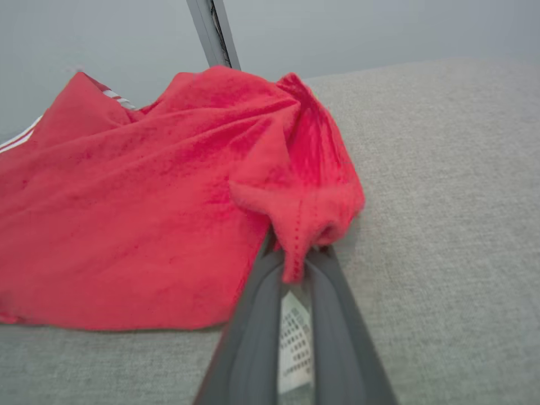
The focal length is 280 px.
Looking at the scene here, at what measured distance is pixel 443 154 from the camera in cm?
17.5

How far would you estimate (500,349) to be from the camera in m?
0.10

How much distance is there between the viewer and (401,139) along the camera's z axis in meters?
0.19

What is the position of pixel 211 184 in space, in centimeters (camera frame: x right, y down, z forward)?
(-3.5, -1.1, 17.1)

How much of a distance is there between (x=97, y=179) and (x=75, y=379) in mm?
111

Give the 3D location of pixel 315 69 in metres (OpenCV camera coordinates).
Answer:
(0.098, -0.290, 0.580)

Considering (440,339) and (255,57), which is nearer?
(440,339)

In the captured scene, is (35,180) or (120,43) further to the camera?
(120,43)

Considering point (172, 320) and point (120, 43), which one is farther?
point (120, 43)

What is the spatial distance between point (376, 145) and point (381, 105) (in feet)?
0.22

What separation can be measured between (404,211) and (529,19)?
0.65 metres

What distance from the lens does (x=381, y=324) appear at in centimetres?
11.3

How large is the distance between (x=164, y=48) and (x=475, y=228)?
2.092 ft

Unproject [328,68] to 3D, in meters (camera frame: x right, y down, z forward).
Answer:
(0.126, -0.292, 0.576)

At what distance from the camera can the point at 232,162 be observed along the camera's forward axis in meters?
0.18

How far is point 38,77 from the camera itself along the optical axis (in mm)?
628

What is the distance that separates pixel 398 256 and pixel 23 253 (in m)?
0.20

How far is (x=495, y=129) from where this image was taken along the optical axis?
0.18 m

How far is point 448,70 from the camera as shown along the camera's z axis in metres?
0.27

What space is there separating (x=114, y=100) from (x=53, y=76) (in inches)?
20.51

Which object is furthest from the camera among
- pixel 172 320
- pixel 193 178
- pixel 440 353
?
pixel 193 178

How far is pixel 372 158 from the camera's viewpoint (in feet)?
0.60

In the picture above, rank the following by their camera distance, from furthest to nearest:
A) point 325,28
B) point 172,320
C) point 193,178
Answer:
point 325,28 > point 193,178 > point 172,320
